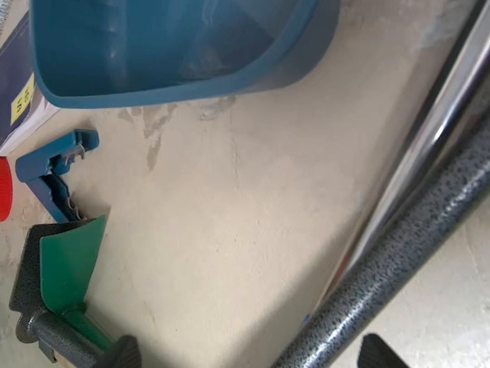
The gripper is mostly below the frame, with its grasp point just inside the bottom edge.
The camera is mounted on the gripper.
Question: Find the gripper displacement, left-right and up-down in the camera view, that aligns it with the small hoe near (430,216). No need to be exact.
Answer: 78mm to the right, 16mm up

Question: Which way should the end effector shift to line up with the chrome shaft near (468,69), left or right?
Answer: right

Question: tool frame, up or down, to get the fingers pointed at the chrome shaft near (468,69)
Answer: up

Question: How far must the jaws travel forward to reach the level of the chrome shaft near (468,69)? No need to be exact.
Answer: about 92mm

